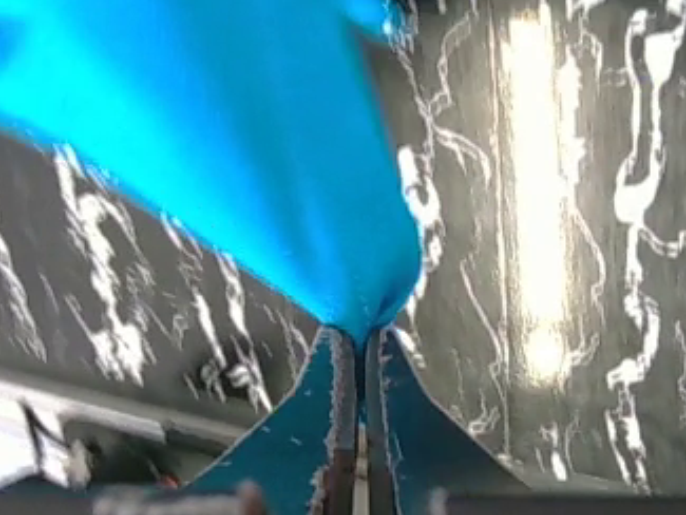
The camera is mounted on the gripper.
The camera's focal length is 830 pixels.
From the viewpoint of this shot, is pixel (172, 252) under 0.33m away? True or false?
False
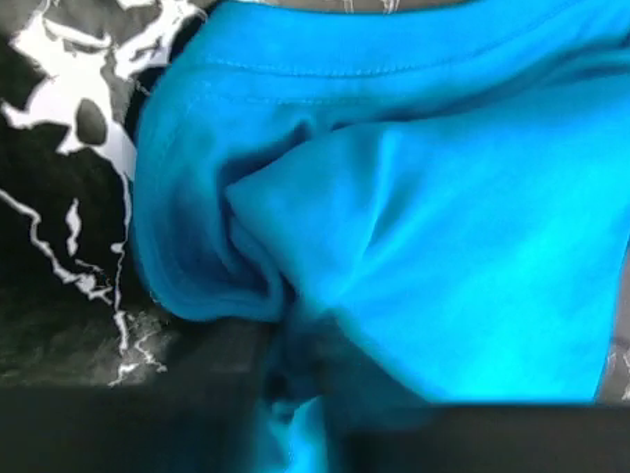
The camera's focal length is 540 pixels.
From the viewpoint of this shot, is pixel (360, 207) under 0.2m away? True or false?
True
